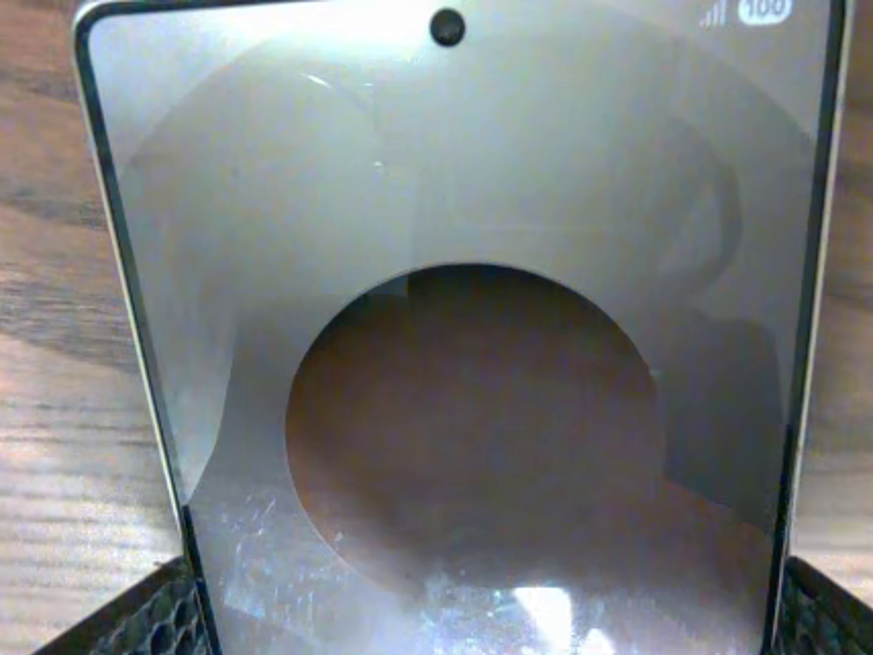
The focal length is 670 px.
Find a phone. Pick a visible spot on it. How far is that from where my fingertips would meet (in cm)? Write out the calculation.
Where the fingertips would meet: at (469, 602), depth ≈ 9.5 cm
Phone: at (464, 203), depth ≈ 7.2 cm
Forward = object depth - fingertip depth = 7.2 - 9.5 = -2.3 cm
Right of the fingertips ≈ 0.0 cm
Down from the fingertips ≈ -5.2 cm
Total distance = sqrt(forward^2 + right^2 + down^2) = sqrt((-2.3)^2 + 0.0^2 + (-5.2)^2) = 5.7 cm
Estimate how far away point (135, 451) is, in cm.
9.4
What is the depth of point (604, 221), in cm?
7.3
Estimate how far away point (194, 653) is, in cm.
9.0
